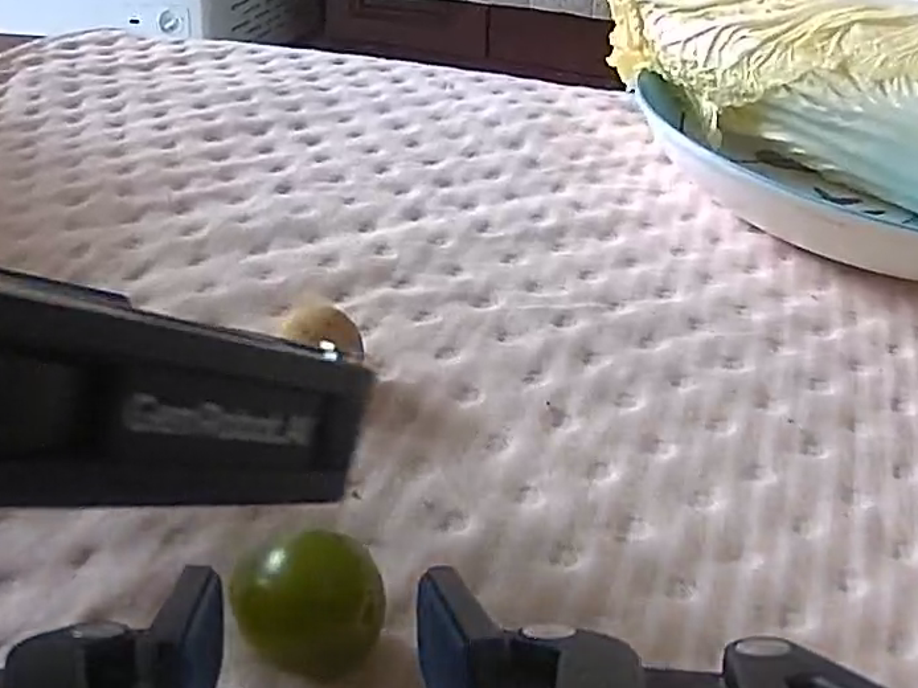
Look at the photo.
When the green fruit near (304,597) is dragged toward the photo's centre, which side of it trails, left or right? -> Left
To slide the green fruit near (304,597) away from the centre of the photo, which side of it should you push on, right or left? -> Right
